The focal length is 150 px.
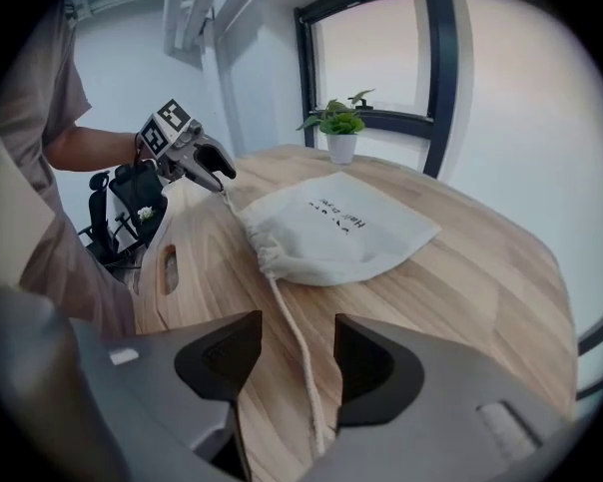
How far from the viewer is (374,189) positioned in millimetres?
308

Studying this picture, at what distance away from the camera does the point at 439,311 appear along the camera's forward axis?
121 millimetres

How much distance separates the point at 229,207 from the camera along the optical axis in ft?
1.046

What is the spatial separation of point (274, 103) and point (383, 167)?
875 millimetres

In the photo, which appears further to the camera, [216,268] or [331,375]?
[216,268]

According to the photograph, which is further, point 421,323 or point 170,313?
point 170,313

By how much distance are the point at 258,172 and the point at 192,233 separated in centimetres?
31.5

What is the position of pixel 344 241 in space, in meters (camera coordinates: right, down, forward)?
(0.060, 0.000, 0.203)

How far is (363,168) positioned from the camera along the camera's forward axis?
1.438ft

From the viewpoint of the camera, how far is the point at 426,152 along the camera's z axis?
571 millimetres

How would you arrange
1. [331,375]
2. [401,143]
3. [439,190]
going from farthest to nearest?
[401,143] > [439,190] > [331,375]

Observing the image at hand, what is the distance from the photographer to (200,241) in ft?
0.787

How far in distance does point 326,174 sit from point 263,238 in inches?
11.75

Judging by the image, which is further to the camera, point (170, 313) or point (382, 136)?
point (382, 136)

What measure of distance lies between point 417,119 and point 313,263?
888 millimetres

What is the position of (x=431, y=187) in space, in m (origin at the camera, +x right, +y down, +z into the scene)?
(0.364, -0.153, 0.332)

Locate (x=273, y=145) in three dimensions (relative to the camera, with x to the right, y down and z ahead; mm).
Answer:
(-220, -732, 1040)

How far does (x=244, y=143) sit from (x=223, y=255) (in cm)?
165.3

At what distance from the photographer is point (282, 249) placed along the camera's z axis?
19.6 centimetres

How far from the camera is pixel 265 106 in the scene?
0.866 metres

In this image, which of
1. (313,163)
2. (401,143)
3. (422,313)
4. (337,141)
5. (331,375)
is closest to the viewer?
(331,375)

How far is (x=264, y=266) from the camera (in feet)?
0.583

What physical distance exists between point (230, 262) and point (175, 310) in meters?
0.096
